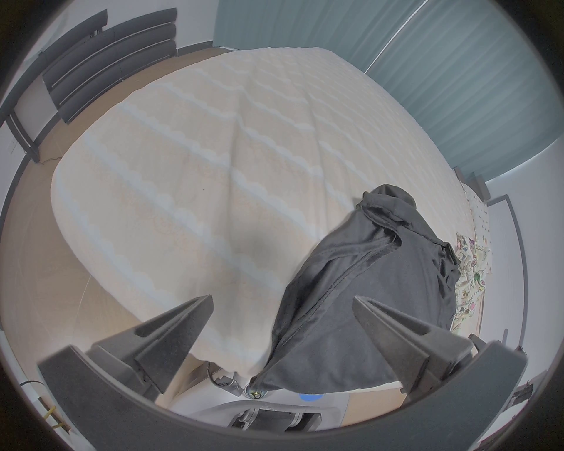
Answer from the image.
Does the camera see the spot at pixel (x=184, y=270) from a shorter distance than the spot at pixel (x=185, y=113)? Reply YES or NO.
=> YES
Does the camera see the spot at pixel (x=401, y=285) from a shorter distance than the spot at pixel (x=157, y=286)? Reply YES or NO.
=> NO
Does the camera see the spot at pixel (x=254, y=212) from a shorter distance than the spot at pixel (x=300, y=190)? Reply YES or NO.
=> YES
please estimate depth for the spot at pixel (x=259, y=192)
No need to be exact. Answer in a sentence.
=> From the lens, the spot at pixel (x=259, y=192) is about 17 cm away.
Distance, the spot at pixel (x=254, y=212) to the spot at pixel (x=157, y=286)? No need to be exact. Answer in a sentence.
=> Between the spot at pixel (x=254, y=212) and the spot at pixel (x=157, y=286), the distance is 12 cm.
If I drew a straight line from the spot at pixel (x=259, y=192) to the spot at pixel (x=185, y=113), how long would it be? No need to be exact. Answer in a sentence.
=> A string stretched from the spot at pixel (x=259, y=192) to the spot at pixel (x=185, y=113) would measure 17 cm.
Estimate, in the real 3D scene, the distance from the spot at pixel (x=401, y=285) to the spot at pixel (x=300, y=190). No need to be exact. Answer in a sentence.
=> Taking depth into account, the spot at pixel (x=401, y=285) and the spot at pixel (x=300, y=190) are 23 cm apart.
